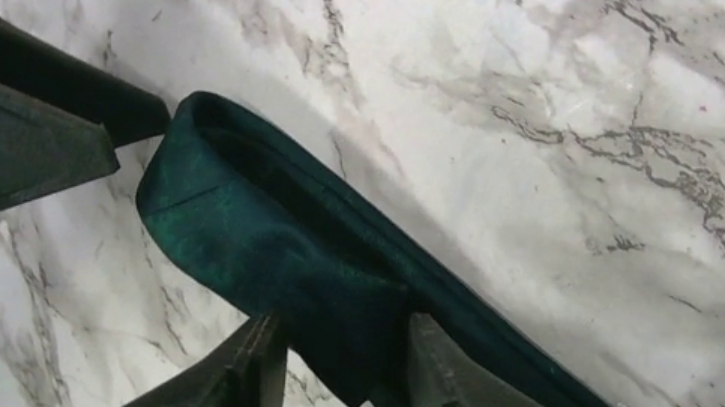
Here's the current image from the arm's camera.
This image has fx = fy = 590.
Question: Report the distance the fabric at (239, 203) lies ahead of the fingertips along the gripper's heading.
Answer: 2.6 cm

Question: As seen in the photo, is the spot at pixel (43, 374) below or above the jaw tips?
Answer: Below

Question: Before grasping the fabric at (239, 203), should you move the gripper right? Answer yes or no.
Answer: No

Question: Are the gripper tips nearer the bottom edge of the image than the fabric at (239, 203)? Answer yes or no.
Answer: Yes

